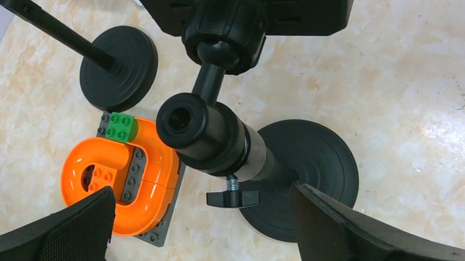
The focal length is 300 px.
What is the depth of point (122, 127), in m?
0.333
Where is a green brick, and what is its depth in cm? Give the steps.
Position in the image: (122, 130)
Endpoints: (119, 141), (126, 114)
Size in the image = sqrt((126 - 119)^2 + (141 - 114)^2) = 28 px
True size ≈ 3.1 cm
Distance from the camera = focal length * true size / size in the image = 300 * 3.1 / 28 = 33.2 cm
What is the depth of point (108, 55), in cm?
35.6
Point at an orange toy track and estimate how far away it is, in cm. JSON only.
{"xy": [100, 156], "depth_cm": 34.2}
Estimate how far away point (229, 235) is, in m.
0.297
